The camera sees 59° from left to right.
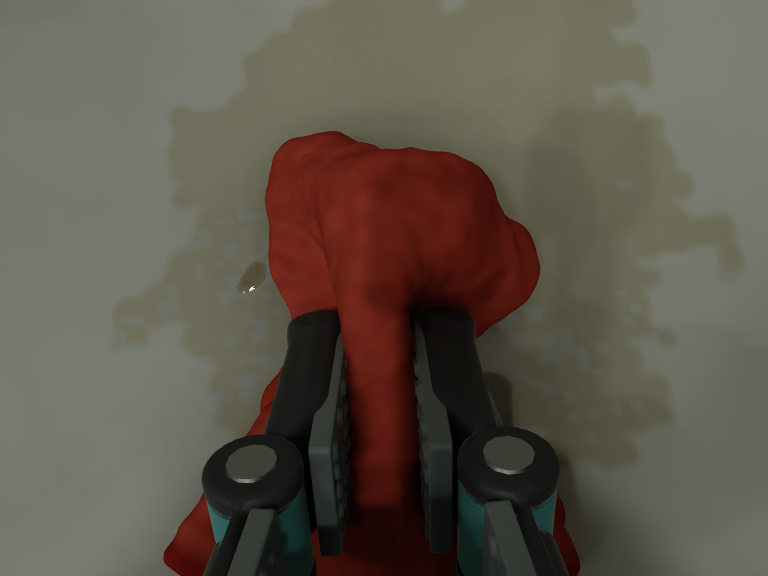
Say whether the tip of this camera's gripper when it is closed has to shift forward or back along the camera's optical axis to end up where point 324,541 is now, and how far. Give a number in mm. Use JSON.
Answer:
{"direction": "back", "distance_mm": 22}

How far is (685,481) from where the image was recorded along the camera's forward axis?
15.6 centimetres

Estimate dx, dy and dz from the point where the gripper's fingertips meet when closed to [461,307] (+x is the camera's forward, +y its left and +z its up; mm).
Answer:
(8, -17, 18)

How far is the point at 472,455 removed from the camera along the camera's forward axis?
0.327 ft

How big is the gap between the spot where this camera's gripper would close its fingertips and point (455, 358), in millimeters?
20

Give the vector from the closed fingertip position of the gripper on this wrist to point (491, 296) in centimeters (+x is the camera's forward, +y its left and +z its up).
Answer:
(0.7, -2.3, 2.0)

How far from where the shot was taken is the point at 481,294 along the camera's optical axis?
0.139 meters

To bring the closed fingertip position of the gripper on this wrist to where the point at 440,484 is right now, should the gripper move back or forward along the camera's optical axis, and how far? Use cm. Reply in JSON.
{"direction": "back", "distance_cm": 2.8}

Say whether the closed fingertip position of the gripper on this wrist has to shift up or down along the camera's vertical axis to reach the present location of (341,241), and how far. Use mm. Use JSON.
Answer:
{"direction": "up", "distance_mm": 31}

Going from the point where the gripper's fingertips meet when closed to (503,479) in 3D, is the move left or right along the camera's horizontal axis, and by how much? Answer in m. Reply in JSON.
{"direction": "right", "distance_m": 0.017}

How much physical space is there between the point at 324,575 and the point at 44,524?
0.244ft

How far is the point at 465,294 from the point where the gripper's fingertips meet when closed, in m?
0.027

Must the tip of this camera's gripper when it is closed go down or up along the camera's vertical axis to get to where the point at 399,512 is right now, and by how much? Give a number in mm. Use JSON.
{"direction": "down", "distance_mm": 19}

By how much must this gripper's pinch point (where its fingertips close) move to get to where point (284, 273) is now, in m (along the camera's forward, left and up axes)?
(0.013, 0.022, 0.025)

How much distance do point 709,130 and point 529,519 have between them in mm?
122

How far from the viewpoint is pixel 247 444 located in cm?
10.4

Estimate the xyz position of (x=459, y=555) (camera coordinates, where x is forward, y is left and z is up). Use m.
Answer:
(0.107, -0.012, -0.043)

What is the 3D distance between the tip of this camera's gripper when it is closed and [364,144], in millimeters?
54

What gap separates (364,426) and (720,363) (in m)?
0.091

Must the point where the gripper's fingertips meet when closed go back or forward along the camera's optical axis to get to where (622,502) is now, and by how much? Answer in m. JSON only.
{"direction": "forward", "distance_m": 0.021}
